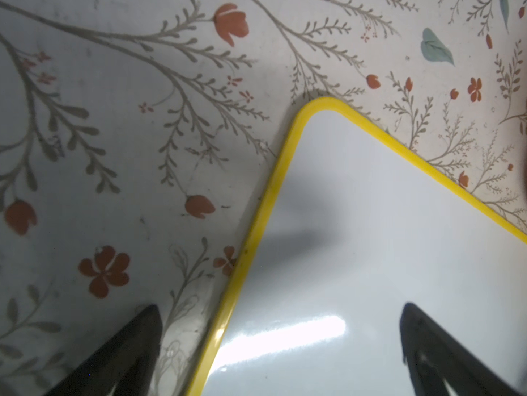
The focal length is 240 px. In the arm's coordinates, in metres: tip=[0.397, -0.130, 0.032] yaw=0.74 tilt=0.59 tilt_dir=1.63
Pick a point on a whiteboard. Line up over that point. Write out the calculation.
Whiteboard: pixel (369, 236)
Spot straight below the gripper: (261, 293)
Offset right in the image ≈ 0.063 m
Offset up in the image ≈ 0.020 m
Image right, in the arm's axes = (cos(yaw), sin(yaw)) = (cos(0.74), sin(0.74)) = (0.738, 0.674)
Image up, in the arm's axes = (-sin(yaw), cos(yaw)) = (-0.674, 0.738)
Move = offset right * image right + offset up * image up = 0.063 * (0.738, 0.674) + 0.020 * (-0.674, 0.738) = (0.033, 0.057) m
Goal = tip + move = (0.397, -0.130) + (0.033, 0.057) = (0.430, -0.073) m
Length of the move = sqrt(0.033^2 + 0.057^2) = 0.066 m
Lined up to begin with (within 0.02 m)? 0.066 >= 0.02, so no
